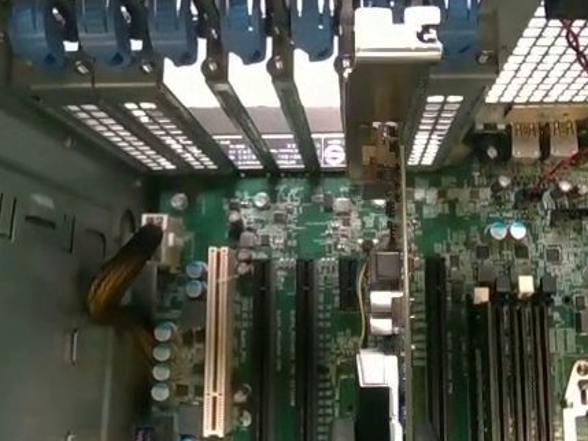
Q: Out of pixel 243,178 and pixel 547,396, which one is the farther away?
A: Of pixel 243,178 and pixel 547,396, the one sitting further away is pixel 243,178.
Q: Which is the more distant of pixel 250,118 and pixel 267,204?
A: Of pixel 250,118 and pixel 267,204, the more distant from the viewpoint is pixel 267,204.
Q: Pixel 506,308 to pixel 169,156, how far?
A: A string stretched from pixel 506,308 to pixel 169,156 would measure 17 cm.
